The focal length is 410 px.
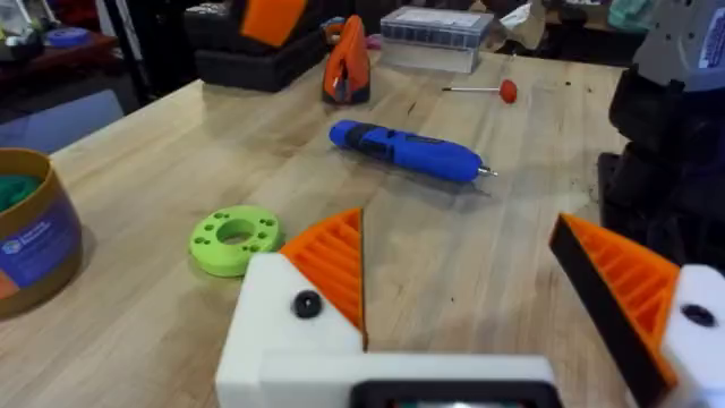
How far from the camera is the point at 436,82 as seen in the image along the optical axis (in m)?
0.765

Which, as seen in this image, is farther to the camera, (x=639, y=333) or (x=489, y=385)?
(x=639, y=333)

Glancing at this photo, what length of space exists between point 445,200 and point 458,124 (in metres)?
0.200

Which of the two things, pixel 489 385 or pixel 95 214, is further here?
pixel 95 214

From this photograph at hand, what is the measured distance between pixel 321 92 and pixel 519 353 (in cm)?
55.2

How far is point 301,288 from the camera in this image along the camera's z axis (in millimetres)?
138

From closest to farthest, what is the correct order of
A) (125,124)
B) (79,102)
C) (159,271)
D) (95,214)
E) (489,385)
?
(489,385), (159,271), (95,214), (125,124), (79,102)

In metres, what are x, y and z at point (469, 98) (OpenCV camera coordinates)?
(0.189, -0.189, 0.708)

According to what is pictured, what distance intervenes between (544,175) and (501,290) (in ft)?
0.705

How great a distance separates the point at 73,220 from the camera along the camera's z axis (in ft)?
1.244

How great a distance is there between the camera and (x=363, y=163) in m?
0.543

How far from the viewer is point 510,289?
0.370 meters

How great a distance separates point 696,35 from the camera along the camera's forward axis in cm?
30.6

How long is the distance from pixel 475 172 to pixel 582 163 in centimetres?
16.9

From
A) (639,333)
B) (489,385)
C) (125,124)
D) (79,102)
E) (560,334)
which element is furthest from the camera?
(79,102)

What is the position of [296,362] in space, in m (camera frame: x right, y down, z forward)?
(-0.016, 0.038, 0.103)

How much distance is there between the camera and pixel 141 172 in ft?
1.742

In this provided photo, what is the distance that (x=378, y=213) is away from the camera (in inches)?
18.04

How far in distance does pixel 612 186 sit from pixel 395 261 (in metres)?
0.257

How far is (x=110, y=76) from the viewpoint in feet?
9.201

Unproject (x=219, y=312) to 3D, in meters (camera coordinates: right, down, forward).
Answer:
(-0.120, 0.089, 0.354)

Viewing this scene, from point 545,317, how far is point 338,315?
0.278 m
